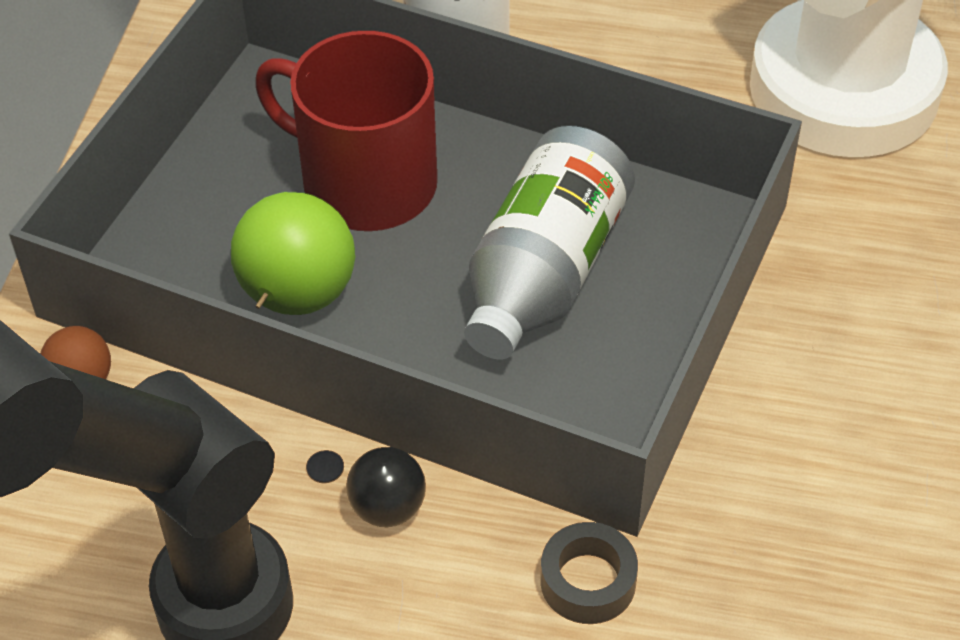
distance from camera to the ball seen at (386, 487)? 0.930 m
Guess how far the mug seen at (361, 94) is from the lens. 1.109 m
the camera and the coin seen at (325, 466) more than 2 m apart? No
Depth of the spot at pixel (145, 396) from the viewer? 0.764 m
